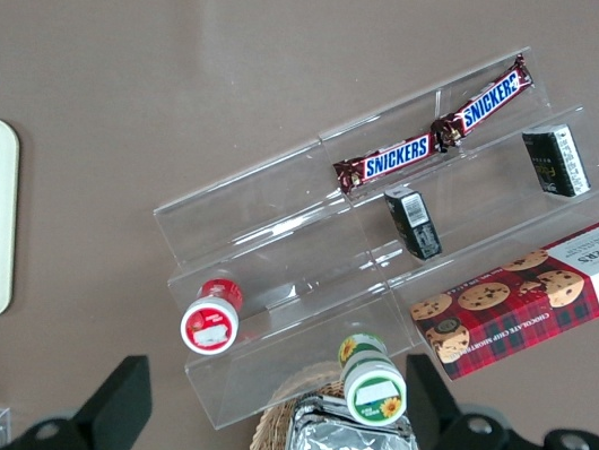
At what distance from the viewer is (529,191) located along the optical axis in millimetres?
588

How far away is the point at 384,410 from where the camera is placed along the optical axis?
1.144 feet

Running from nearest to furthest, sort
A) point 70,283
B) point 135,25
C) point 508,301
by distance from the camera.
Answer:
point 508,301
point 135,25
point 70,283

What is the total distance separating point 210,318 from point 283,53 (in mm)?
337

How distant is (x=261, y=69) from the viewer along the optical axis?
0.552 meters

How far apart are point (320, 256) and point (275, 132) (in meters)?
0.171

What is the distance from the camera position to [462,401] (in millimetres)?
637

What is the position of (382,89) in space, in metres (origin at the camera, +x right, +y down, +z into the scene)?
(0.106, -0.172, 0.562)

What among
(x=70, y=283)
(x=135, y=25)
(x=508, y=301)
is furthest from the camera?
(x=70, y=283)

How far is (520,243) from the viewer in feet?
1.612

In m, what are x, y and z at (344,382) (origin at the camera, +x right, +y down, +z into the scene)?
(0.036, 0.125, 0.363)

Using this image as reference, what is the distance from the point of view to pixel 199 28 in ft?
1.779

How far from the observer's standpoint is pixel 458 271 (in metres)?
0.463

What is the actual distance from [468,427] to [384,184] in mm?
473

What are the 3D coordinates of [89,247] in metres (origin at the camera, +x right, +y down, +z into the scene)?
(-0.267, 0.028, 0.584)

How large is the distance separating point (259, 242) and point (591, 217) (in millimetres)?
394

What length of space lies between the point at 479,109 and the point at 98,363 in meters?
0.576

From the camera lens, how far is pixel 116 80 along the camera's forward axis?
1.803 feet

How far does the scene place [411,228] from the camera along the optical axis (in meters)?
0.450

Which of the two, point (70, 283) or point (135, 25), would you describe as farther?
point (70, 283)

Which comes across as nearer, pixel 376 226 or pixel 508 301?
pixel 508 301

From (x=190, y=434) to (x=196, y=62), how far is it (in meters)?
0.494
